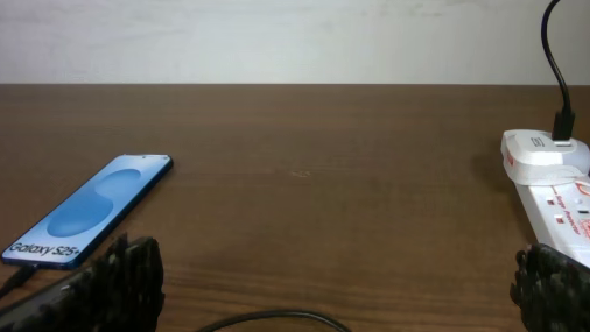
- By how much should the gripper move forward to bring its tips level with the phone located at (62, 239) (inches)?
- about 7.3 inches
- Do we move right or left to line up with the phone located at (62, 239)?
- left
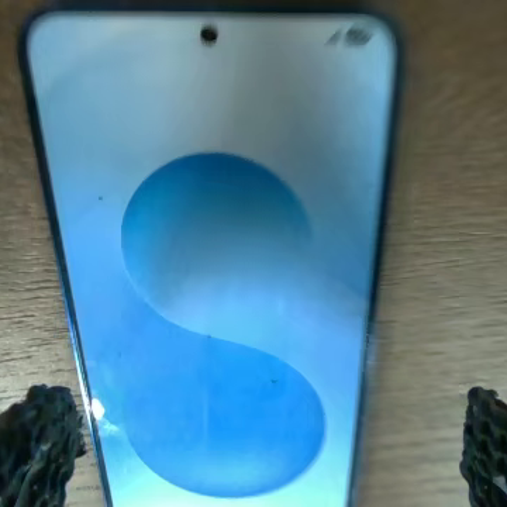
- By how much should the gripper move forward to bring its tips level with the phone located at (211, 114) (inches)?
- about 1.4 inches
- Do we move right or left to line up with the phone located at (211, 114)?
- left
